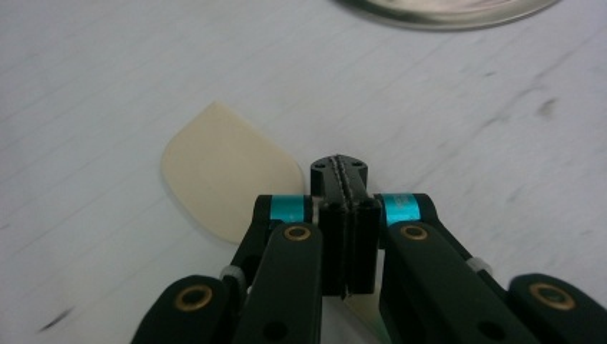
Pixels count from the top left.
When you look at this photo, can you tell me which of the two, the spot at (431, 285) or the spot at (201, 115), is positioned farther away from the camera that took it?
Probably the spot at (201, 115).

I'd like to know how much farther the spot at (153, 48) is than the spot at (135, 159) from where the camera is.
I'd say 0.033 m.

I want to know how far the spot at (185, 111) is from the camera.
Depth: 0.144 m.

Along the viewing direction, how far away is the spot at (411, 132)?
Maybe 0.121 m.

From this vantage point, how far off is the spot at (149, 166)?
0.132 m or so.

